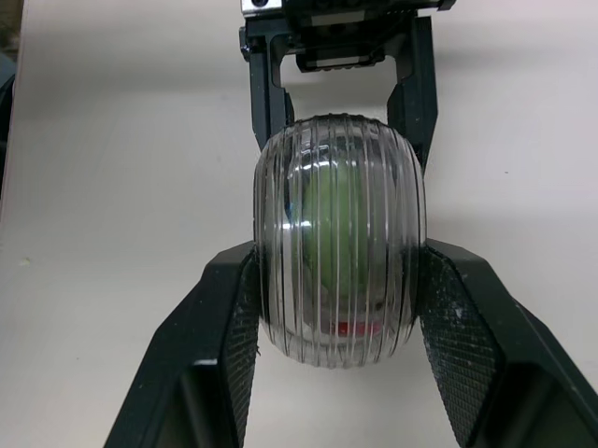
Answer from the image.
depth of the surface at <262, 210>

8.9 cm

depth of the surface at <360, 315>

8.4 cm

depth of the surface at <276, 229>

8.5 cm

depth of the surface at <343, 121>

9.4 cm

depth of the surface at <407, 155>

9.1 cm

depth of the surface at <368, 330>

8.6 cm

